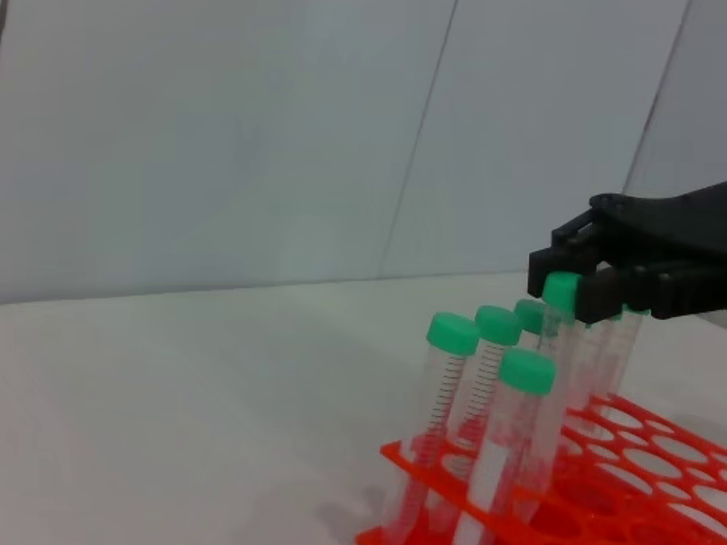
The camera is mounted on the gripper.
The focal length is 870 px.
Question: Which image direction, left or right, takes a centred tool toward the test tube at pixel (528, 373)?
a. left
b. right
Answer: b

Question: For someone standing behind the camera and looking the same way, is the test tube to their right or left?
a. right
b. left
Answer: a

